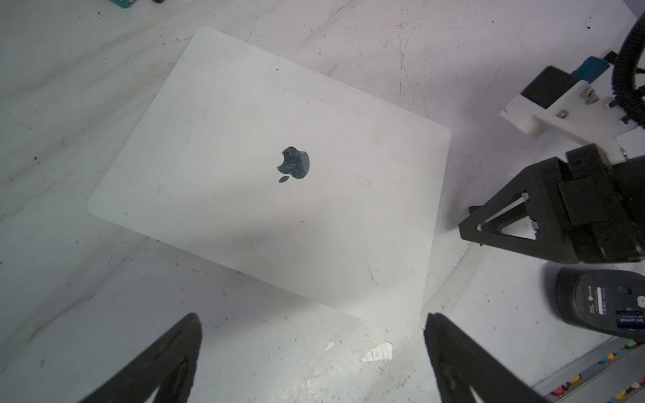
- Operator question: is the apple logo to the gripper's left in this view?
- yes
- Operator question: is the laptop to the gripper's left in this view?
- yes
- How much more must the gripper move forward for its fingers to be level with the apple logo? No need to be exact.
- The fingertips would draw level with the apple logo after a forward move of 15 centimetres.
